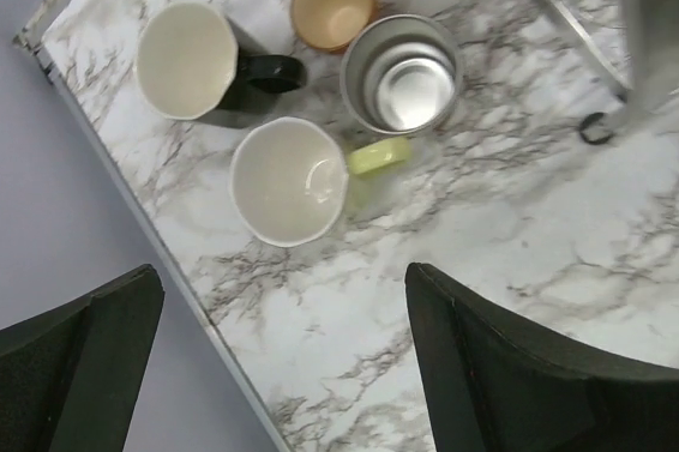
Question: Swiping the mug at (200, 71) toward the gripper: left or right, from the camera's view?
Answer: Right

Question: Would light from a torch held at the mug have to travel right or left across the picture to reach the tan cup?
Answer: Right

